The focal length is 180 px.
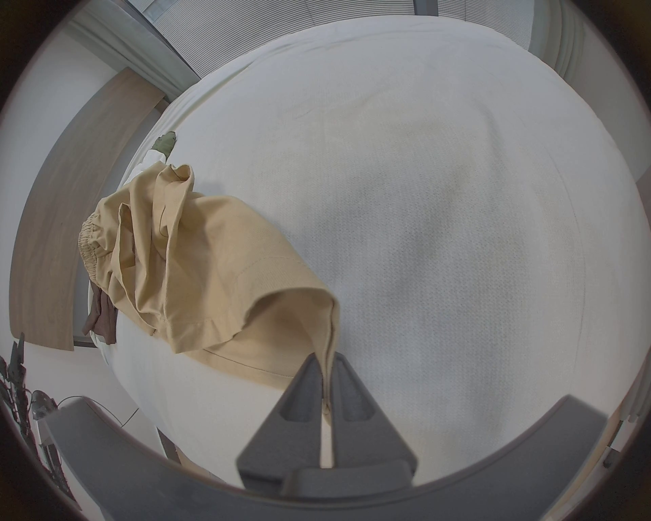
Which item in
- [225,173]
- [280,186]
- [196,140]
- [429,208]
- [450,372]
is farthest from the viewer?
[196,140]

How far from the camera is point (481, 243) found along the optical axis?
0.088 metres

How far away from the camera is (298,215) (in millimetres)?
134

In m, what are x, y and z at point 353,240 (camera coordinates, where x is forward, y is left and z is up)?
(0.115, -0.019, 0.014)

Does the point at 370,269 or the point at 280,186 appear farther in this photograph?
the point at 280,186

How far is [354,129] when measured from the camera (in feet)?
0.450

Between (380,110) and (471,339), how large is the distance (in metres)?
0.202

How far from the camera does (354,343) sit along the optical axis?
0.100 metres

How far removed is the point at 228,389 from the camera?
0.112 metres

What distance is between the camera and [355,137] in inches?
5.27

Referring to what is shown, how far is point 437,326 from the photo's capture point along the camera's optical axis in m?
0.088

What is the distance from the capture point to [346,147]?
0.134 meters

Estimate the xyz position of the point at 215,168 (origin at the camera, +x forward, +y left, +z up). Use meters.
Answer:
(0.192, 0.145, 0.122)

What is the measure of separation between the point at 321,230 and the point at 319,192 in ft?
0.109

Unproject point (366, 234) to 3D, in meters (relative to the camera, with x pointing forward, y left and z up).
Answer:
(0.113, -0.027, 0.018)

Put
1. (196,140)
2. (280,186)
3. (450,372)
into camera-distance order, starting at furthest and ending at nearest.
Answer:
(196,140)
(280,186)
(450,372)

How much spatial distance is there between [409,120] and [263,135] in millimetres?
161

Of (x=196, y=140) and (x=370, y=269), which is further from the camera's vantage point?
(x=196, y=140)

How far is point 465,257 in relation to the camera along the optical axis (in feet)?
0.294

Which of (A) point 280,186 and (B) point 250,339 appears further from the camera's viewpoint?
(A) point 280,186

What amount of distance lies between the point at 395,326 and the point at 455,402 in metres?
0.064

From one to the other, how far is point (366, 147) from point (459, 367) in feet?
0.559

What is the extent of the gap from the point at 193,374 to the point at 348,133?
273mm
